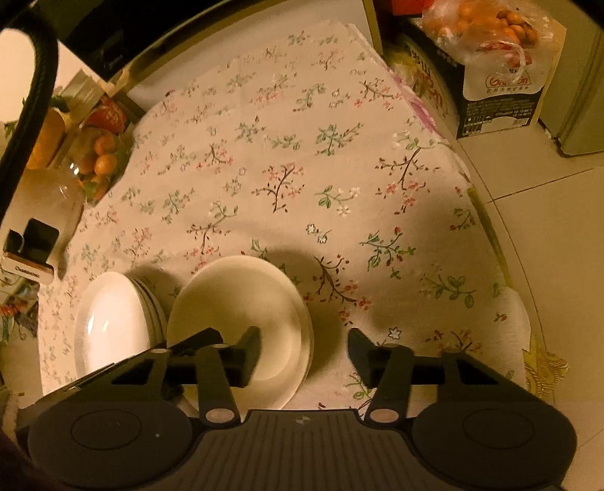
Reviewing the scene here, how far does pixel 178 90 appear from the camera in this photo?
0.385 metres

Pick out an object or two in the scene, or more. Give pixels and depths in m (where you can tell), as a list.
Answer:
- bowl [234,313]: 0.182 m
- black cable [34,94]

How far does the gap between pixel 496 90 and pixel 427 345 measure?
1.787ft

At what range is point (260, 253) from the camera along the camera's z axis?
0.798ft

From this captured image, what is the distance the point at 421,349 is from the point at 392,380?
0.413 ft

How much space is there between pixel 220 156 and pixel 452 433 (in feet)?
1.085

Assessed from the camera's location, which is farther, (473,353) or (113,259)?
(113,259)

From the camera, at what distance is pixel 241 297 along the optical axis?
0.179m

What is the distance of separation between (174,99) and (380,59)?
1.111 feet

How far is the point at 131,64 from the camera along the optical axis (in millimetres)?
376

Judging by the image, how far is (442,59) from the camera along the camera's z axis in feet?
1.248

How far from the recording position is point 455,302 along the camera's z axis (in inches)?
7.13

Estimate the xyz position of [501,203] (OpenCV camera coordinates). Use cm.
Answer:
(40.8, -13.0, 46.5)

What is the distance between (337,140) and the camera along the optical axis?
0.831 ft

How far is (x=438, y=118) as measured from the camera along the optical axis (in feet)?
1.828

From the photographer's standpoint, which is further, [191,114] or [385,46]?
[385,46]

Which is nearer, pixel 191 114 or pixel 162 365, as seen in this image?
pixel 162 365

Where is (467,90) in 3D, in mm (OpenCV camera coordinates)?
(310, -335, 387)
